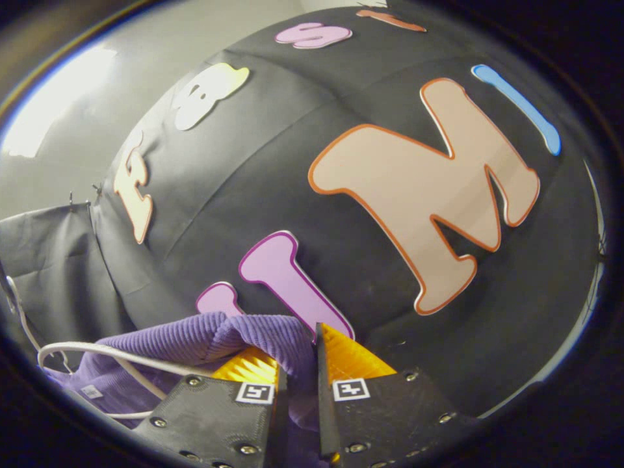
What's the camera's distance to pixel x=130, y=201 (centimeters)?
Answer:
44.5
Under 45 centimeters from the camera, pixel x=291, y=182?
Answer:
Yep
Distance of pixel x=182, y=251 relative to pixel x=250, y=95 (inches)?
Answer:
15.9
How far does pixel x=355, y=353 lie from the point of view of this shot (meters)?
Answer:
0.096
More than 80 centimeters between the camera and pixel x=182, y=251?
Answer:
Nope
